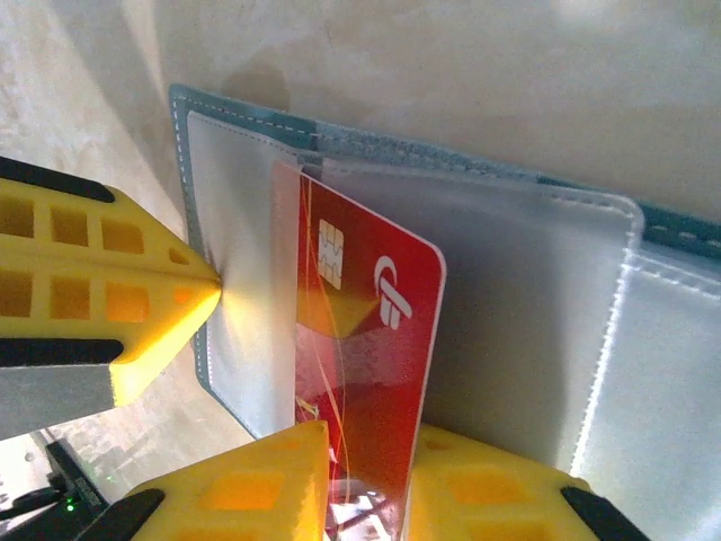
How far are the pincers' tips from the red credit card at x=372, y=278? 4.0 cm
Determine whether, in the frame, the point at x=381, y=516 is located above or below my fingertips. below
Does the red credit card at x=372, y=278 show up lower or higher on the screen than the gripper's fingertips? higher
